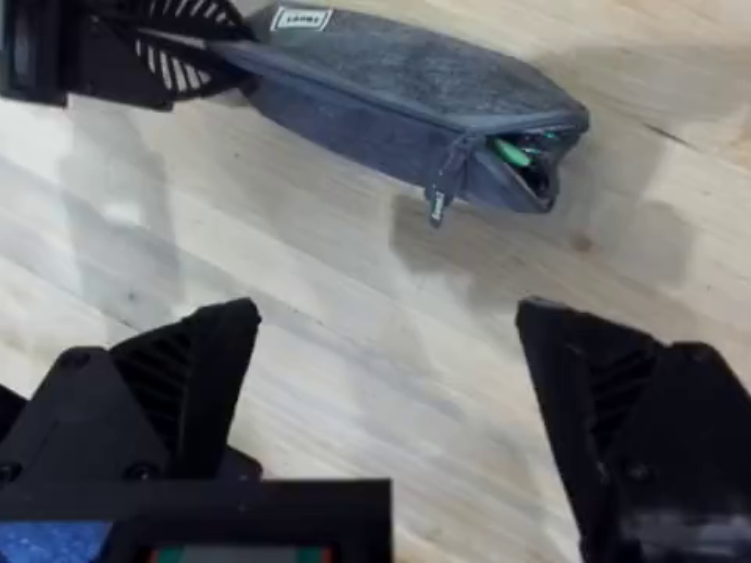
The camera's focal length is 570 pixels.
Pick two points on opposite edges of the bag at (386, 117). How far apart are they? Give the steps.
Actual span ≈ 9.4 cm
Edge pixels: (357, 162), (440, 35)
Span in pixels = sqrt((440 - 357)^2 + (162 - 35)^2) = 152 px
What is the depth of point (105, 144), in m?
0.47
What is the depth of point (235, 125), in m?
0.43
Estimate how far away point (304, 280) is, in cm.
45.0
